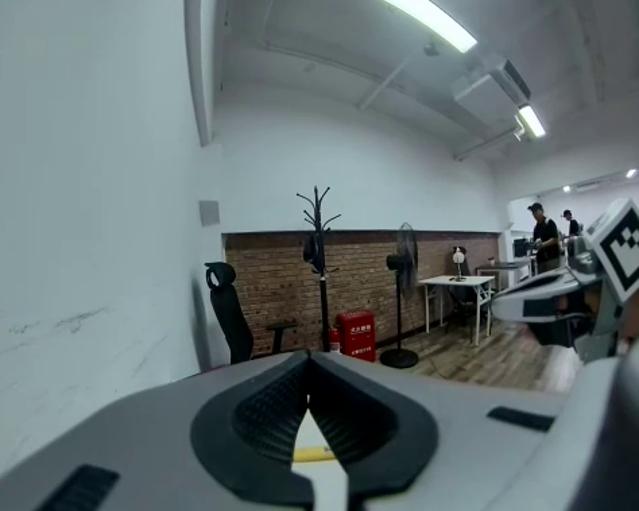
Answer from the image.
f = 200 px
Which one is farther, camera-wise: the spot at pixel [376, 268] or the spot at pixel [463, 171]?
When the spot at pixel [376, 268] and the spot at pixel [463, 171] are compared by camera distance, the farther is the spot at pixel [463, 171].
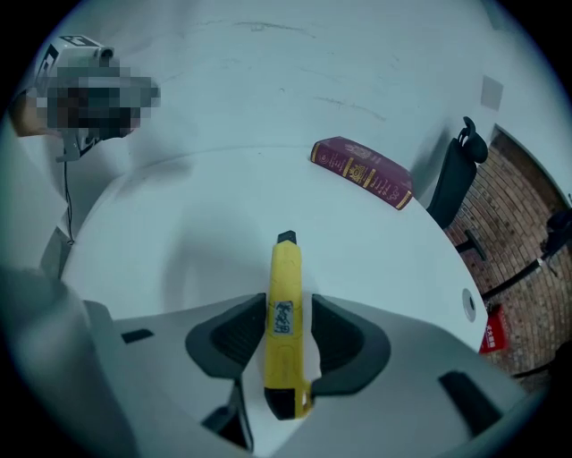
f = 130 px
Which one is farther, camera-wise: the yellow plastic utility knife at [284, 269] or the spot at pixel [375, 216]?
When the yellow plastic utility knife at [284, 269] and the spot at pixel [375, 216] are compared by camera distance, the farther is the spot at pixel [375, 216].
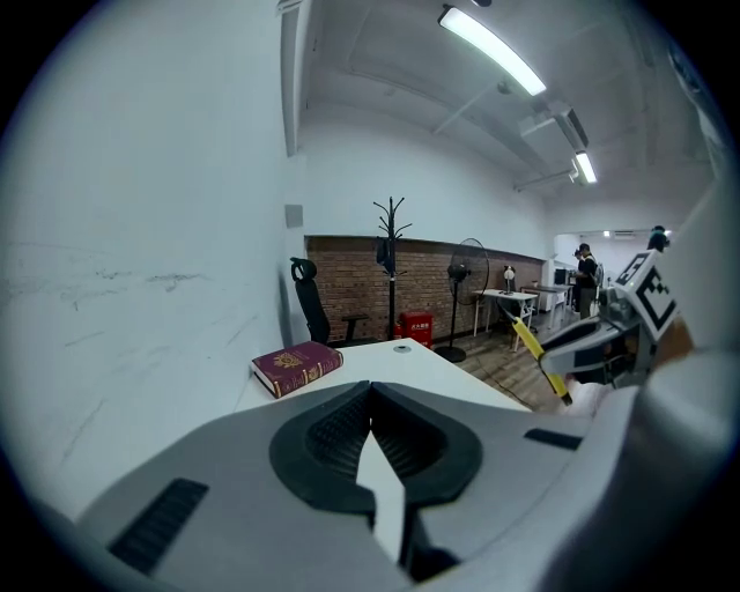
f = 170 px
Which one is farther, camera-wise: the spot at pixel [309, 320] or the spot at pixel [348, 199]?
When the spot at pixel [309, 320] and the spot at pixel [348, 199] are compared by camera distance, the farther is the spot at pixel [348, 199].
